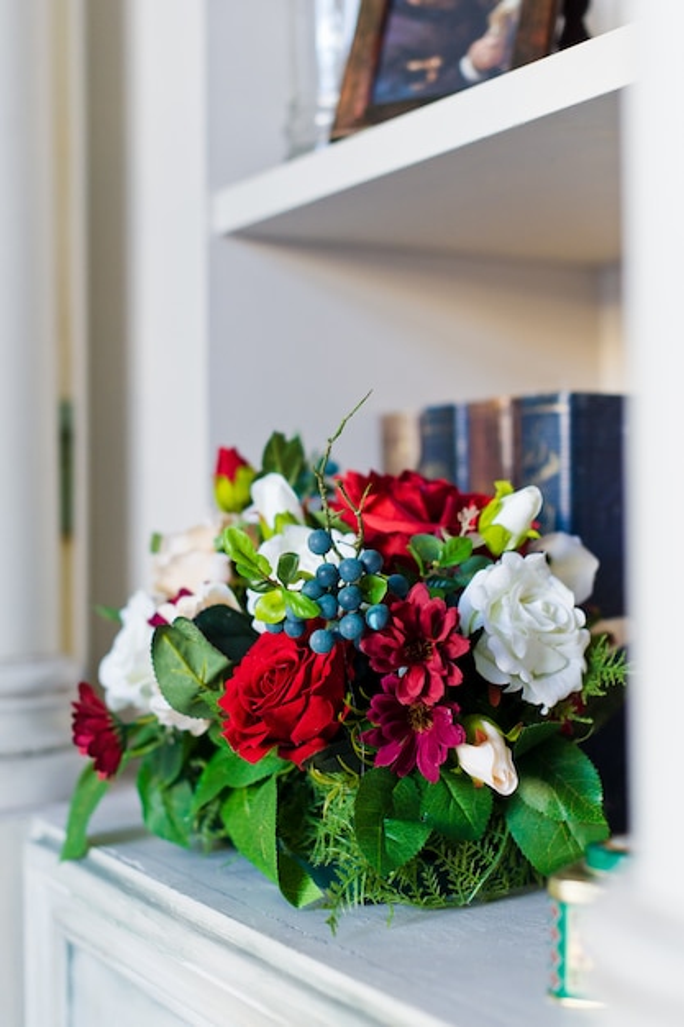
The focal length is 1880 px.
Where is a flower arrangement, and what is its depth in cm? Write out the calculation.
Pixel: (358, 686)
Opposite edges: (102, 661), (614, 706)
Size in the image = √((614 − 102)² + (706 − 661)²) = 514 px
Actual size ≈ 34.0 cm
Distance from the camera = focal length × actual size ÷ size in the image = 1880 × 34.0 ÷ 514 = 124.4 cm
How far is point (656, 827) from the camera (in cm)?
94.7
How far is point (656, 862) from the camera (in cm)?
94.8
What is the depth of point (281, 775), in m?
1.281
